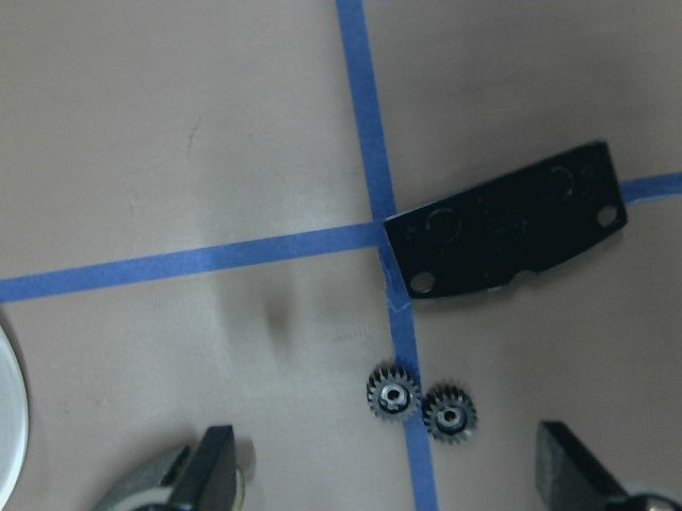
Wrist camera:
> fingertips to the gear @ (394, 394), forward component along the tool axis only? Roughly is fine.
The gear @ (394, 394) is 5 cm ahead.
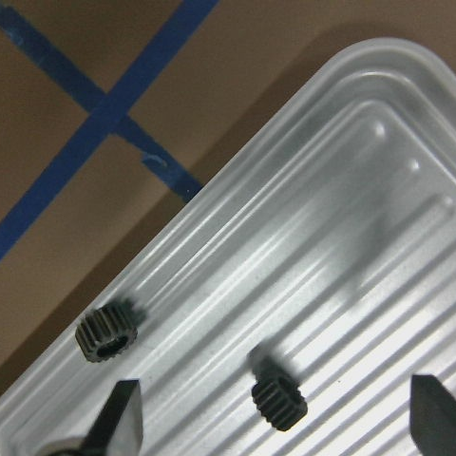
> fingertips to the ribbed metal tray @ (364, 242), forward component along the tool axis only? Roughly is fine.
The ribbed metal tray is 2 cm ahead.
